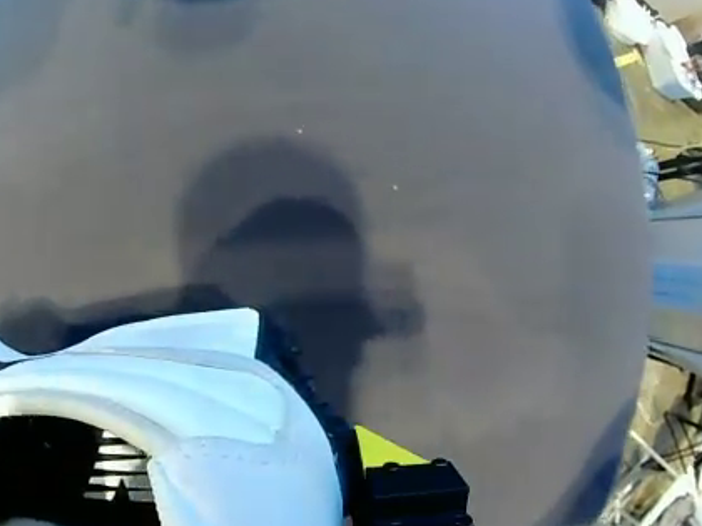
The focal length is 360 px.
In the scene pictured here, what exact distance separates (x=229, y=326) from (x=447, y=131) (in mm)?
171

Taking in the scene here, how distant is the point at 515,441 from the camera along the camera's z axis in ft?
0.704

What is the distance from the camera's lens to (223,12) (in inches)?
7.15

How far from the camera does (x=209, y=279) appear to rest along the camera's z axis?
18.2 cm

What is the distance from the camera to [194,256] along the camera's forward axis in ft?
0.592

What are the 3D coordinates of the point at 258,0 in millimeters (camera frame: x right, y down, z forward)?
(-58, -180, 185)

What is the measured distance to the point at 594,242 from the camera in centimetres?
22.4

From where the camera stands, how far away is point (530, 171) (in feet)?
0.703

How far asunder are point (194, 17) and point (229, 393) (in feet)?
0.772

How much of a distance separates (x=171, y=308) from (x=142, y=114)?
12.0cm

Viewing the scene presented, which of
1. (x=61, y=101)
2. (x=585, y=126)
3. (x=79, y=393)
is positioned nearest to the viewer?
(x=79, y=393)

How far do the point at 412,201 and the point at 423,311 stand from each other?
6.4 cm

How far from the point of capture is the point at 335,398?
19.3 centimetres

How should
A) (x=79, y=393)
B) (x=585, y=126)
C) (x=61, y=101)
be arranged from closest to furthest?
(x=79, y=393) < (x=61, y=101) < (x=585, y=126)

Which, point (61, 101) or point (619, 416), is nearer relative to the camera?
point (61, 101)

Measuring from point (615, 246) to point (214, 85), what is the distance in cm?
31.2

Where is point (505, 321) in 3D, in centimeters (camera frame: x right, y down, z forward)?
(10.0, 3.6, 21.1)

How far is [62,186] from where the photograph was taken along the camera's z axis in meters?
0.165

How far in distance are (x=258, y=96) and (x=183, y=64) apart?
0.057 m

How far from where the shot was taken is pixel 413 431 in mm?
201

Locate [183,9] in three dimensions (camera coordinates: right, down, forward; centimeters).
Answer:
(-11.0, -18.0, 17.7)

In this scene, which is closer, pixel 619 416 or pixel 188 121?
pixel 188 121

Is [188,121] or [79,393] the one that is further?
[188,121]
